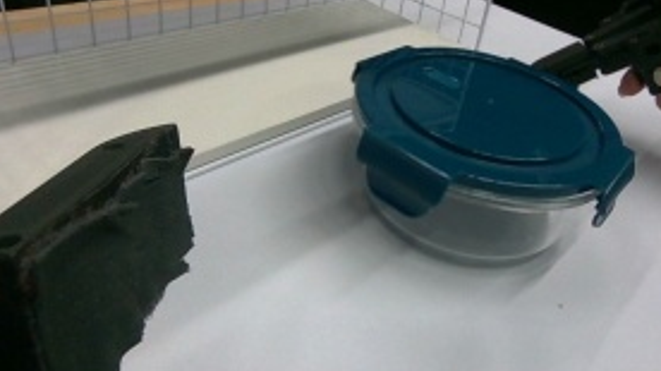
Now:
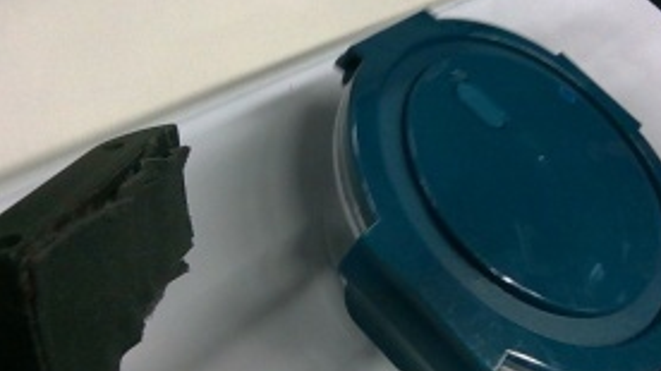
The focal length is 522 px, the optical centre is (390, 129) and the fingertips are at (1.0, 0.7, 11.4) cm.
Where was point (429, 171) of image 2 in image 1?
[411, 109]
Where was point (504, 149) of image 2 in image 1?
[462, 97]
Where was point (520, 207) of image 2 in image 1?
[477, 120]
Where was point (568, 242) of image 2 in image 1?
[515, 133]
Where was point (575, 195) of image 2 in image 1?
[520, 114]
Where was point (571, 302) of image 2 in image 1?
[516, 155]
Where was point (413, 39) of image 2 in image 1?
[396, 58]
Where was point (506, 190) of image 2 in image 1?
[465, 114]
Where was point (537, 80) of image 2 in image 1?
[480, 68]
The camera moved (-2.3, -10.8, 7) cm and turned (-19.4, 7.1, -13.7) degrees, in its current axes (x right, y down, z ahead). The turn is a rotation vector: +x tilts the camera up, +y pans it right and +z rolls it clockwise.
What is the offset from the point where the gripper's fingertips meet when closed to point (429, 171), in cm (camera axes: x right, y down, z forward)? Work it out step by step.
Same point in image 1: (411, 109)
Lens distortion: small
Without the rotation = (411, 109) rotated by (19.4, -7.1, 13.7) degrees = (372, -78)
Parallax in y = -78 − 171 = -249 px
Pixels from centre = -78 − 129 = -207 px
Depth = (focal length × move down − pixels from centre × move ahead) / parallax = (522 × (-10.8) − (-207) × 7) / (-249) = (-5637.6 − (-1449)) / (-249) = -4188.6 / (-249) = 16.8 cm
Right of the camera = (x − centre x) × depth / focal length = (429 − 390) × 16.8 / 522 = 1.3 cm
Down from the camera = (y − centre y) × depth / focal length = (171 − 129) × 16.8 / 522 = 1.4 cm
Offset = (right, down, depth) − fingertips = (1.3, 1.4, 16.8) − (1.0, 0.7, 11.4) = (0.3, 0.7, 5.4) cm
Is that point where the fingertips would close? no
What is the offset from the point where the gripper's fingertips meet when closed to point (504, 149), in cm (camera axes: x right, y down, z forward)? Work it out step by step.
Same point in image 1: (462, 97)
Lens distortion: small
Without the rotation = (462, 97) rotated by (19.4, -7.1, 13.7) degrees = (428, -77)
Parallax in y = -77 − 149 = -226 px
Pixels from centre = -77 − 129 = -206 px
Depth = (focal length × move down − pixels from centre × move ahead) / parallax = (522 × (-10.8) − (-206) × 7) / (-226) = (-5637.6 − (-1442)) / (-226) = -4195.6 / (-226) = 18.6 cm
Right of the camera = (x − centre x) × depth / focal length = (504 − 390) × 18.6 / 522 = 4.1 cm
Down from the camera = (y − centre y) × depth / focal length = (149 − 129) × 18.6 / 522 = 0.7 cm
Offset = (right, down, depth) − fingertips = (4.1, 0.7, 18.6) − (1.0, 0.7, 11.4) = (3.1, 0.0, 7.2) cm
Is that point where the fingertips would close? no
